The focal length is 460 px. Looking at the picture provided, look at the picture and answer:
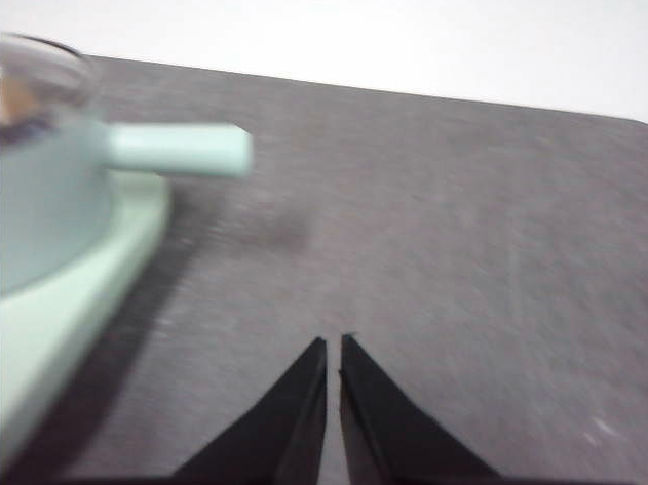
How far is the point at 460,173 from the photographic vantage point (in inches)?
19.82

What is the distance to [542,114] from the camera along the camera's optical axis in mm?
662

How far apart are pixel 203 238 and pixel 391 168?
22.4 cm

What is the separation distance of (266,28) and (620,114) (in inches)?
20.68

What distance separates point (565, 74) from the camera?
64.6 cm

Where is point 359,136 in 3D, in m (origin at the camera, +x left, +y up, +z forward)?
(-0.043, 0.127, 0.555)

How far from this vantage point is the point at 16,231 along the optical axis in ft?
0.754

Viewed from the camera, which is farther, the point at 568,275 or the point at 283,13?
the point at 283,13

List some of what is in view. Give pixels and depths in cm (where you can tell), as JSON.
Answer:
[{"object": "steamer", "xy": [41, 202], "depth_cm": 23.4}, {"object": "lid glass", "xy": [15, 99]}]

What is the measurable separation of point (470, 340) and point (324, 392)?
23.5cm

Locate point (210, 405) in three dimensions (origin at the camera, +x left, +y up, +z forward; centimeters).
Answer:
(6.4, -9.2, 26.4)

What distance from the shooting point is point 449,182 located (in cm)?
48.7

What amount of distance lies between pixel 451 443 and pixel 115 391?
0.242 meters

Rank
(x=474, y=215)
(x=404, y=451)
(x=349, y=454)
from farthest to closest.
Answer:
(x=474, y=215)
(x=349, y=454)
(x=404, y=451)

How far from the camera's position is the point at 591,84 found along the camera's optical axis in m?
0.650

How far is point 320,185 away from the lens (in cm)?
46.2

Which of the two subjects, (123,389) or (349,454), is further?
(123,389)

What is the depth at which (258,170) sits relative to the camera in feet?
1.552
